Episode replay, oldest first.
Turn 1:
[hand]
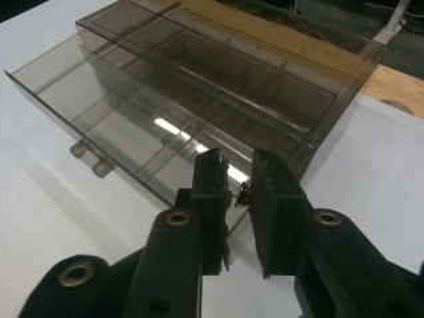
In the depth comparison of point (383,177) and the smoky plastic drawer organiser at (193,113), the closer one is the smoky plastic drawer organiser at (193,113).
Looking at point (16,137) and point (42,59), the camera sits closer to point (42,59).
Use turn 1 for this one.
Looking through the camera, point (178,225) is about 2.7 inches away.
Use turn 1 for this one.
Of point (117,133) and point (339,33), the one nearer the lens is point (339,33).
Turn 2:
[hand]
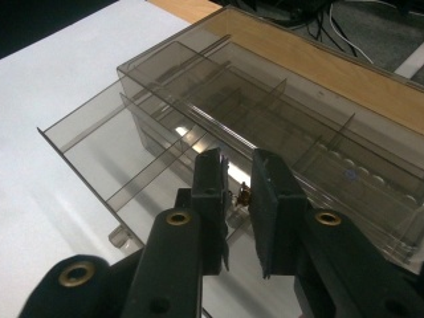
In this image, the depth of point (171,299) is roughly 1.9 inches.
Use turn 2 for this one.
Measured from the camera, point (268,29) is 10.1 inches away.
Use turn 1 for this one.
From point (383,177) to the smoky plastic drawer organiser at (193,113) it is 7.8 inches.
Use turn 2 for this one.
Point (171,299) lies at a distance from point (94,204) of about 9.9 inches.
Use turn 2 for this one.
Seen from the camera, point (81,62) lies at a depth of 15.9 inches.
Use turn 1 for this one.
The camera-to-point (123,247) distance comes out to 9.6 inches.
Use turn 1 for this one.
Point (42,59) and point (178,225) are 9.3 inches apart.
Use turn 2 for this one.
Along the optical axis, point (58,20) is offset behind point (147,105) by 12.9 inches.
